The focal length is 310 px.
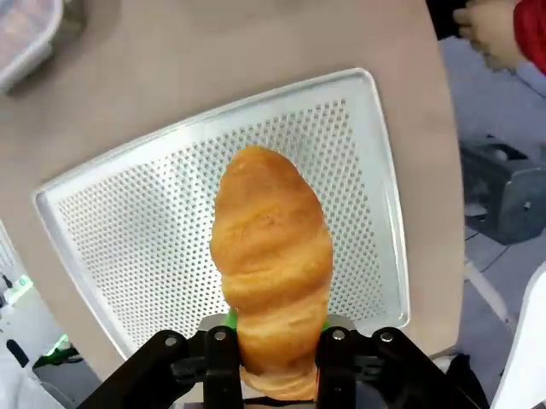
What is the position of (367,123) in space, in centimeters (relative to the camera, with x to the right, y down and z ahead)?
(8.9, -8.4, 27.8)

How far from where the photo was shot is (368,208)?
0.310 meters

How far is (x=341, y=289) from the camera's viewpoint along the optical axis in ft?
1.135

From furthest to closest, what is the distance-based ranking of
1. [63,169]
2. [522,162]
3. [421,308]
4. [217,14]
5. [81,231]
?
1. [522,162]
2. [421,308]
3. [81,231]
4. [63,169]
5. [217,14]

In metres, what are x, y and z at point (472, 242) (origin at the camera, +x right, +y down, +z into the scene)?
(0.992, 0.158, 1.322)

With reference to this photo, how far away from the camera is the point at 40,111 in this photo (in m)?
0.275

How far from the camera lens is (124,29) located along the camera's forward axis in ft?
0.811

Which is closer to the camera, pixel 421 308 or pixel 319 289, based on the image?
pixel 319 289

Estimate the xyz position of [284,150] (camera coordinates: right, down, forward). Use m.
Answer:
(0.010, -0.058, 0.293)

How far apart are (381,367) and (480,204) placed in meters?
1.084

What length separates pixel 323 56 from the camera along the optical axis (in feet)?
0.846

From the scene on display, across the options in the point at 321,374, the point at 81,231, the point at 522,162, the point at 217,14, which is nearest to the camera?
the point at 321,374

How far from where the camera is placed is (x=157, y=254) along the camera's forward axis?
1.098ft

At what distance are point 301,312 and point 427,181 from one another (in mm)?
258

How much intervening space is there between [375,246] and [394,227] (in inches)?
1.17

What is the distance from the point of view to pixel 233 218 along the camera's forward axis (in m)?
0.103

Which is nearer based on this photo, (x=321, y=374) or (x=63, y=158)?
(x=321, y=374)

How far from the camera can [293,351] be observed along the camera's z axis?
0.329 ft

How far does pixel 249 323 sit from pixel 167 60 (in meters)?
0.260

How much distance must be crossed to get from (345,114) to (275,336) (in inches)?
9.13

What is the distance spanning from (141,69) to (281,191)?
247 mm

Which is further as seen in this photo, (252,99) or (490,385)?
(490,385)

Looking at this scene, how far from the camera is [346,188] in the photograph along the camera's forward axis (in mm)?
303
